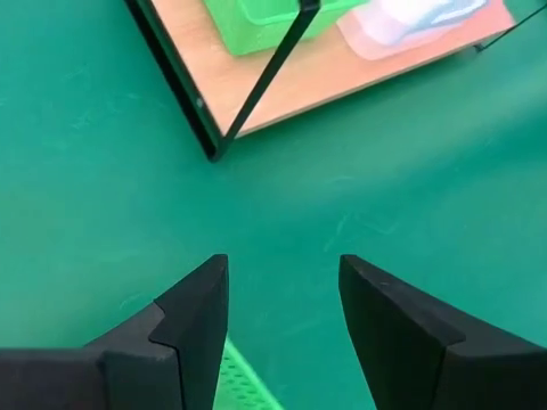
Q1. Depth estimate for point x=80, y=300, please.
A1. 249 mm.

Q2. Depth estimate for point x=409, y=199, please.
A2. 383 mm.

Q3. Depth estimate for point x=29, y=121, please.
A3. 263 mm.

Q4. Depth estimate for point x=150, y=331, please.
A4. 61 mm.

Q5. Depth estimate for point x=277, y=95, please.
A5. 288 mm.

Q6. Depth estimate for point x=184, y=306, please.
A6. 71 mm.

